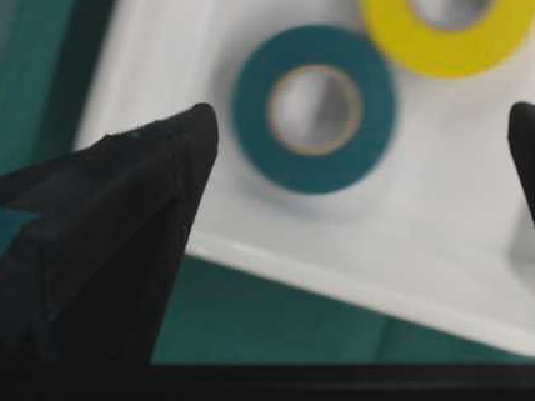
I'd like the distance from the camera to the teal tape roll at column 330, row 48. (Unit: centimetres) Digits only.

33.2

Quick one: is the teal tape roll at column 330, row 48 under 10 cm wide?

Yes

